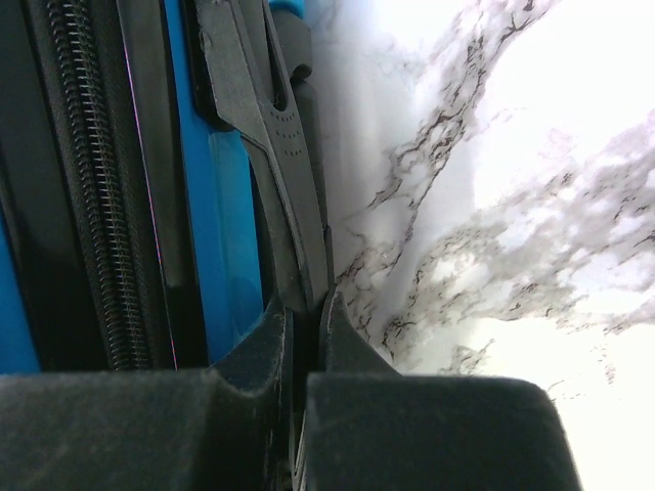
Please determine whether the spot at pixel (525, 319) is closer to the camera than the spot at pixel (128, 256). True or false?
False

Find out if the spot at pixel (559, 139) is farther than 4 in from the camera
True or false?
True

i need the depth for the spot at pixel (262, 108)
4.3 in

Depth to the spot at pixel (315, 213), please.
4.9 in

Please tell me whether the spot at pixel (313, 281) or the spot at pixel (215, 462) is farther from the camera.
The spot at pixel (313, 281)

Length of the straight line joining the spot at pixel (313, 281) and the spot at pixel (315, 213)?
0.8 in

